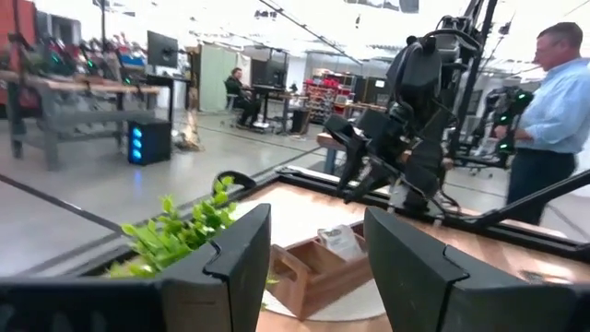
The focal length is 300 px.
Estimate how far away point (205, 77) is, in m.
5.09
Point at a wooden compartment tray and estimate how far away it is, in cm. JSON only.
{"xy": [306, 270], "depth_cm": 34.5}
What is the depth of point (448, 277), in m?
0.06
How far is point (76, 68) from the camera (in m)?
3.31
